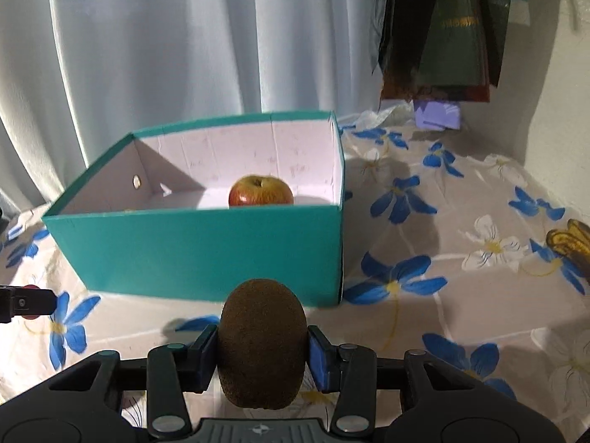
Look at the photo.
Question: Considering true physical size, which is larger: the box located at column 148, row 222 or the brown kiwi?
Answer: box

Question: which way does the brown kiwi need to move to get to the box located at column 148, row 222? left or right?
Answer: left

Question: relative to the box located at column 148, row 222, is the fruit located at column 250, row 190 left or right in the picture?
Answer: right

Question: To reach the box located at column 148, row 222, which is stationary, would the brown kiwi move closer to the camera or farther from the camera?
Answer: farther

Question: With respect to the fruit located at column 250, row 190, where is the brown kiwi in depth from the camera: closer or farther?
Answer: closer

